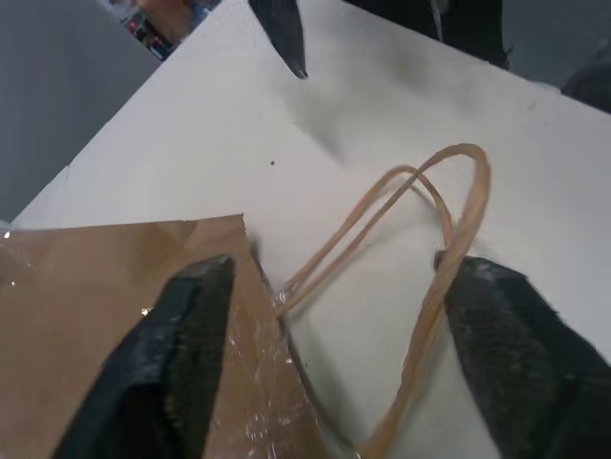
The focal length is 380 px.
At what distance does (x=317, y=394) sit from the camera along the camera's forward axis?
5.36 inches

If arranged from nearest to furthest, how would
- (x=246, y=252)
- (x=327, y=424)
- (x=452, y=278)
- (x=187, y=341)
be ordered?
(x=187, y=341), (x=452, y=278), (x=327, y=424), (x=246, y=252)

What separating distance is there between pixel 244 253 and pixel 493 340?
0.125 meters

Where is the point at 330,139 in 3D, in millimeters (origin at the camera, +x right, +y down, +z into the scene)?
(15, -52, 213)

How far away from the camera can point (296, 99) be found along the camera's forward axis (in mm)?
258

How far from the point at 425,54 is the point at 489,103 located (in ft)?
0.201

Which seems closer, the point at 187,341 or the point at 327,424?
the point at 187,341

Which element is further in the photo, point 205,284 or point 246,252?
point 246,252

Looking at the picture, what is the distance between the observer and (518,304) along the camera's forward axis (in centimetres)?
7.0

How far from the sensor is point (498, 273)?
0.257 ft

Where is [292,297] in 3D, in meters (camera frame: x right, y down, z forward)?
(-0.005, 0.030, 0.166)

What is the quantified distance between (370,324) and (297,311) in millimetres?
36

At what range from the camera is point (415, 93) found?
0.194 metres

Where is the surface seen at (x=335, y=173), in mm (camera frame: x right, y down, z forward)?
(16, -29, 193)

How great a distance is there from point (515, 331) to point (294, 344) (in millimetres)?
99

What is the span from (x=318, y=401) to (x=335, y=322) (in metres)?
0.029

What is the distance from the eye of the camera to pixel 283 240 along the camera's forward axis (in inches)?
7.38

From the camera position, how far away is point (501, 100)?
16.3 centimetres

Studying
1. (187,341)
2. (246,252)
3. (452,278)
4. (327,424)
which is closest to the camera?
(187,341)

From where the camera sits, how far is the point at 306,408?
0.129 m

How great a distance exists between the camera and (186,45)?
0.501 m

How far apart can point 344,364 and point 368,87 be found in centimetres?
15.8

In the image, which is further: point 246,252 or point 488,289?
point 246,252
